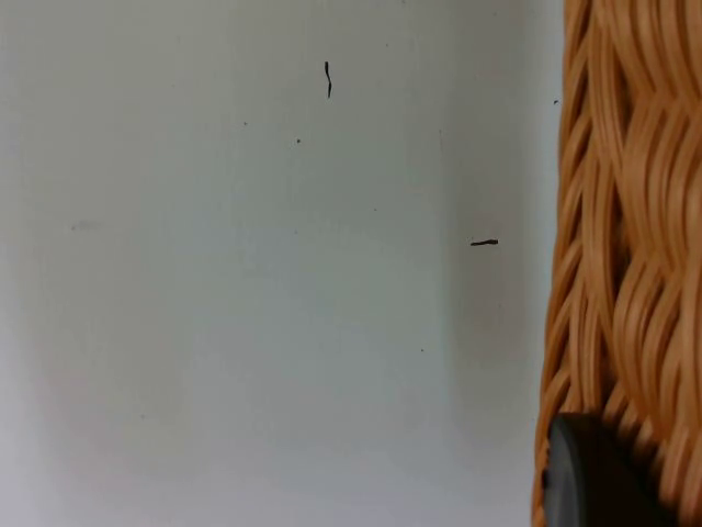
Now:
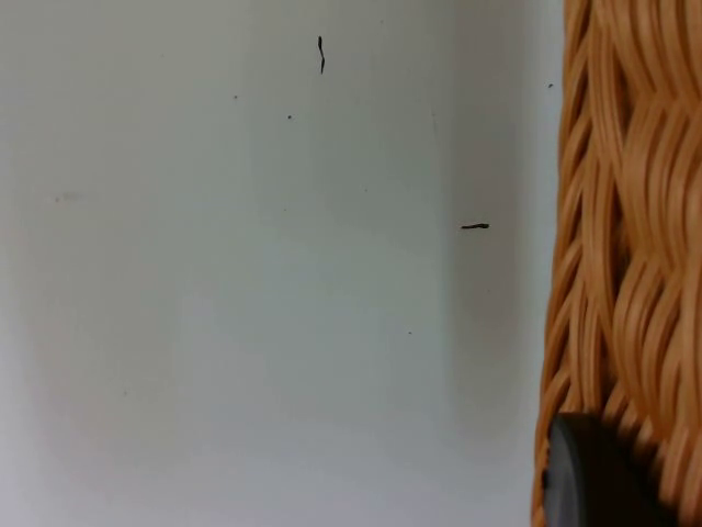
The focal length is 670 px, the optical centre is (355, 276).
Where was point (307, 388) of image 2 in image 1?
[320, 408]
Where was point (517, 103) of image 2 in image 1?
[522, 120]
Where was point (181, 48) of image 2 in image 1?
[189, 77]
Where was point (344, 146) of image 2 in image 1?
[352, 168]
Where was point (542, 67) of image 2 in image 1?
[546, 84]
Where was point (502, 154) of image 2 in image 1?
[509, 171]
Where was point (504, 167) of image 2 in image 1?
[510, 184]
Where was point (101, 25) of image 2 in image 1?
[111, 57]
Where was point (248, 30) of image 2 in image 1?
[255, 57]
